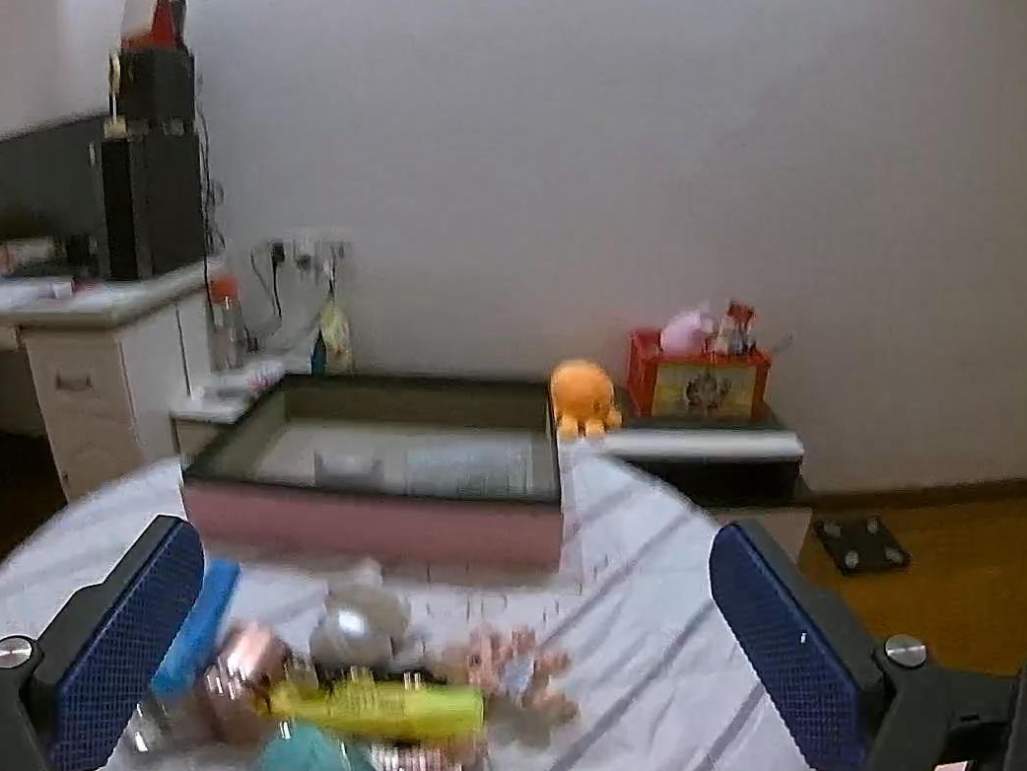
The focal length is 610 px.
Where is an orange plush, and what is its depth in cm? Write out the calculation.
Pixel: (579, 401)
Endpoints: (574, 360), (592, 438)
Size in pixels = sqrt((592 - 574)**2 + (438 - 360)**2) = 80 px
Physical size ~ 17.3 cm
Distance = focal length * physical size / size in pixels = 610 * 17.3 / 80 = 131.9 cm
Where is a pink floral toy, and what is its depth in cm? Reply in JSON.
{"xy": [514, 667], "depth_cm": 27.3}
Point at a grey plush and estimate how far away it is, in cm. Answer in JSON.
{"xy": [362, 623], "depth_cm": 29.5}
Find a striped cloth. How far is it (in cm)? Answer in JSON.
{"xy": [662, 672], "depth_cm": 28.9}
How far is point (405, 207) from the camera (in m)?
1.496
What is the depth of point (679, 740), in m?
0.241
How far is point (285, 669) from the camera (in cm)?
26.6
